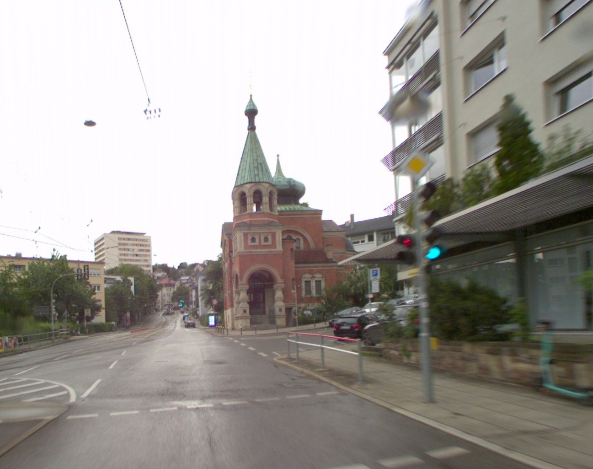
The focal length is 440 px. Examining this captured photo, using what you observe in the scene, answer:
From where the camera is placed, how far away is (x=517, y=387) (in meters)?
8.60

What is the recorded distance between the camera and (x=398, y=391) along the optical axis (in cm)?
866

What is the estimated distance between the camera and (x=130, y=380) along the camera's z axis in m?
10.4

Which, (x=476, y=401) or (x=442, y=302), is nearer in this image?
(x=476, y=401)

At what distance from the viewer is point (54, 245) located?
5252cm

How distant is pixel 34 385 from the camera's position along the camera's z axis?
30.6ft

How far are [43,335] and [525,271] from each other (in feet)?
123

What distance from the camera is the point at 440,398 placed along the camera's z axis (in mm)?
7883

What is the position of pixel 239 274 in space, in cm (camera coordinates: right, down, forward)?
(-602, 391, 4538)

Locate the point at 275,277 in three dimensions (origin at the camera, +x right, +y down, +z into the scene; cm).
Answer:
(-241, 425, 4581)

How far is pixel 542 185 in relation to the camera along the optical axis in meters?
9.53

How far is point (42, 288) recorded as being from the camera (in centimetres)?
4677

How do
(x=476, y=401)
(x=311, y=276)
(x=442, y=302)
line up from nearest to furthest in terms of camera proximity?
(x=476, y=401) < (x=442, y=302) < (x=311, y=276)

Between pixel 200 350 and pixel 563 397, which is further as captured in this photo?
pixel 200 350

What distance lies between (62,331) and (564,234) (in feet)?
149

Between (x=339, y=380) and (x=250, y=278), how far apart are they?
39.8m

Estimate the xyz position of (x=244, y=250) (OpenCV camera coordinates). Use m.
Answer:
(-5.50, 1.61, 45.44)

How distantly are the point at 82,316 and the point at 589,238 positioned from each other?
5964 cm

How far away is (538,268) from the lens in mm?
13586

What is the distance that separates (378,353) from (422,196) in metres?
7.56

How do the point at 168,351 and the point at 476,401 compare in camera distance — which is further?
the point at 168,351

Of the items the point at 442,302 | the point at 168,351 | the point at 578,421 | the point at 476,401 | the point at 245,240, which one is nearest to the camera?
the point at 578,421

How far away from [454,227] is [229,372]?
692 cm
